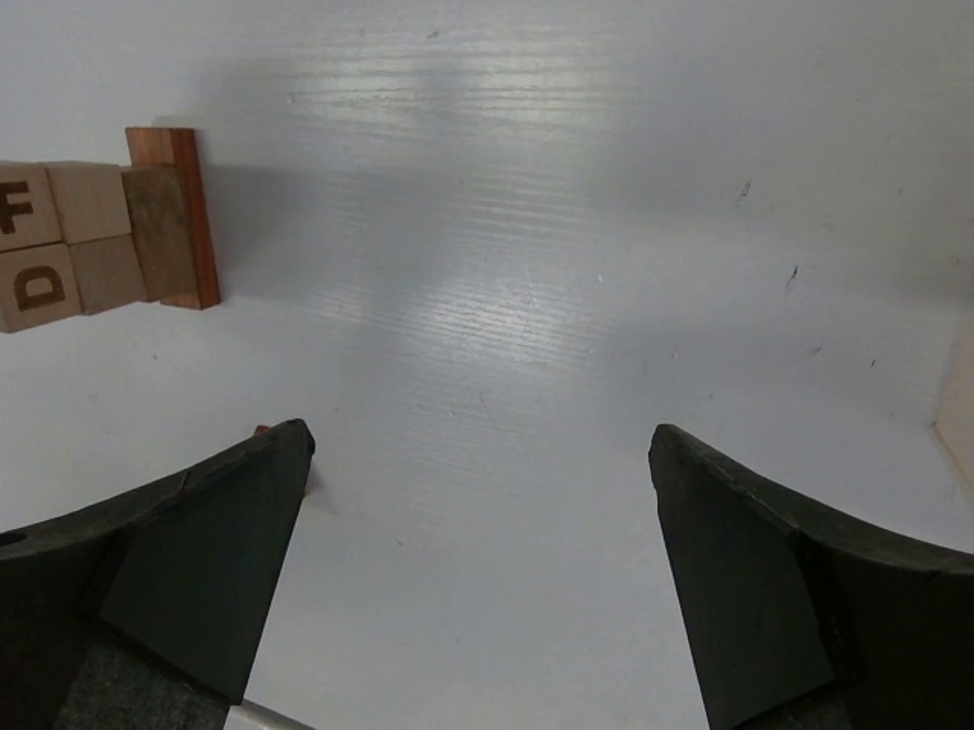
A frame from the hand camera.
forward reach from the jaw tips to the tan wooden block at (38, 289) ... 3.4 in
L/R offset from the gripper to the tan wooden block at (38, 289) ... left by 6.9 in
